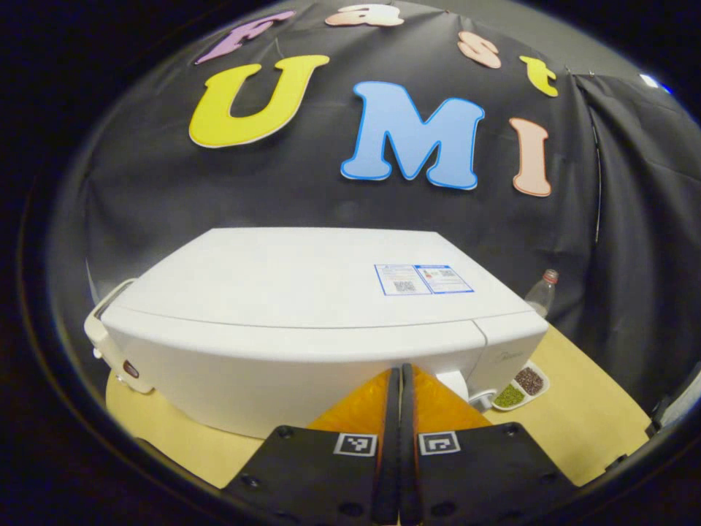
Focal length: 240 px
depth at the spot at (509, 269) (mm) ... 592
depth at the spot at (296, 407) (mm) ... 153
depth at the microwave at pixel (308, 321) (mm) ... 156
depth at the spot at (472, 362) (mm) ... 144
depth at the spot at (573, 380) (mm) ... 274
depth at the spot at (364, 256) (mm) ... 267
